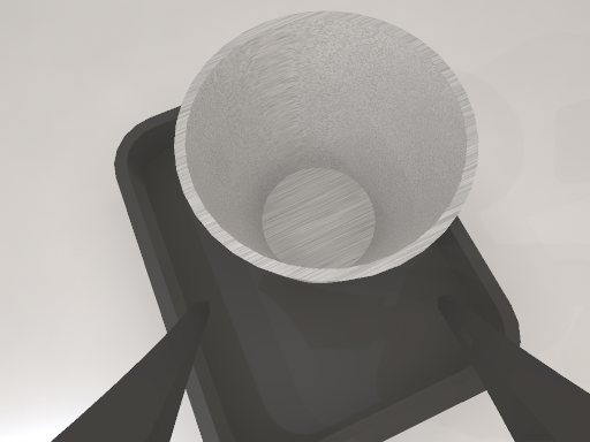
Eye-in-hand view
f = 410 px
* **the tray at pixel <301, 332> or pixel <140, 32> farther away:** pixel <140, 32>
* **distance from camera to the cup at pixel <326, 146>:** 177 mm
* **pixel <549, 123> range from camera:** 203 mm
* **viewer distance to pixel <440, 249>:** 181 mm
